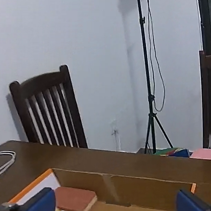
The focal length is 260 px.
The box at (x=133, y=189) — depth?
roughly 48.7 cm
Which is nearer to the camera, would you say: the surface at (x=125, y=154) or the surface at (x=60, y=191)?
the surface at (x=60, y=191)
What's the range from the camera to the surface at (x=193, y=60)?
roughly 180.0 cm
